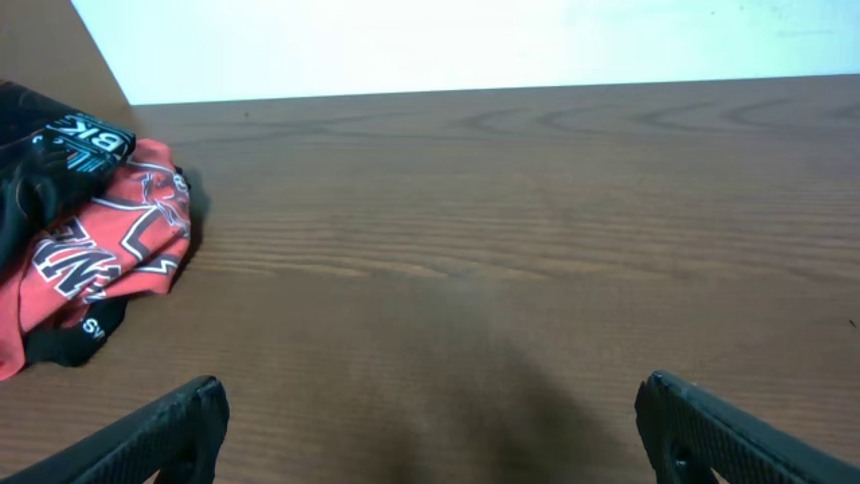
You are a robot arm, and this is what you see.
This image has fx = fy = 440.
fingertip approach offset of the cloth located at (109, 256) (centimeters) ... 21.3
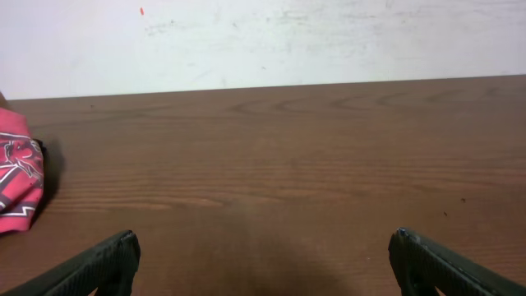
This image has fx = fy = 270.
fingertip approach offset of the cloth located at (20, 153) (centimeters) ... 21.5
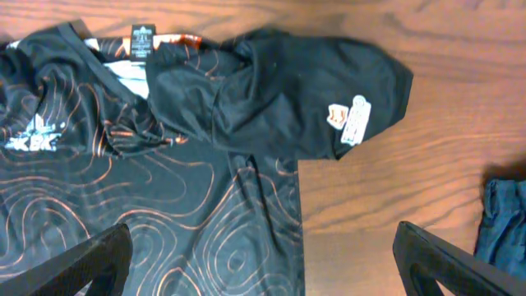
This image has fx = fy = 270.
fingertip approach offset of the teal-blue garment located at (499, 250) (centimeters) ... 17.9
